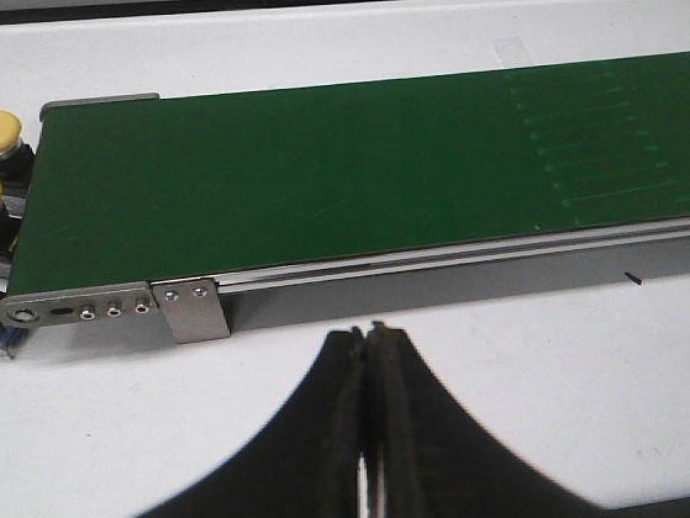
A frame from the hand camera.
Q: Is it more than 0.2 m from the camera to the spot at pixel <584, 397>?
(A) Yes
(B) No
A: (A) Yes
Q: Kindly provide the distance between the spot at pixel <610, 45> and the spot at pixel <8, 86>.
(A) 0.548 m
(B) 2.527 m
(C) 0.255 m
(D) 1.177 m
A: (A) 0.548 m
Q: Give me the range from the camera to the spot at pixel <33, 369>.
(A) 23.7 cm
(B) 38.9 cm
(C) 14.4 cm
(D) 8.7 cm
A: (B) 38.9 cm
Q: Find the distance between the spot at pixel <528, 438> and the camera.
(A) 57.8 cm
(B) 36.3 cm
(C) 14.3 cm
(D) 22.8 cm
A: (B) 36.3 cm
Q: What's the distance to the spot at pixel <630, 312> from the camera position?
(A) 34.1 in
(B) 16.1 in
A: (B) 16.1 in
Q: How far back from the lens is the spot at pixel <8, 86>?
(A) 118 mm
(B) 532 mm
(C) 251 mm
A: (B) 532 mm
